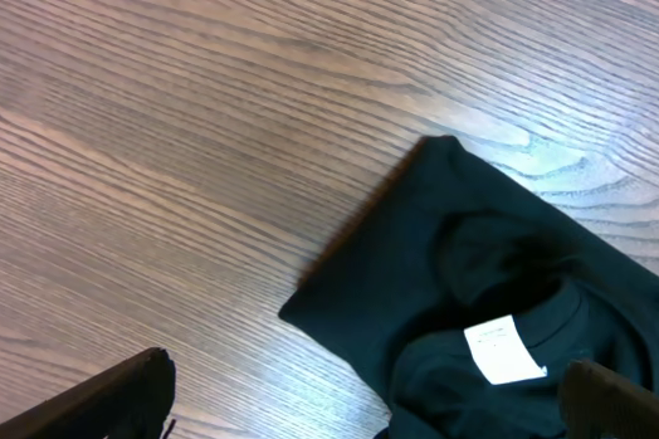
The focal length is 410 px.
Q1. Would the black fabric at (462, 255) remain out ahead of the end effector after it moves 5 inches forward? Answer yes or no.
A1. Yes

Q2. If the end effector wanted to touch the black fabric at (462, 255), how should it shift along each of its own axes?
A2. 60 millimetres right, then 61 millimetres down, then 160 millimetres forward

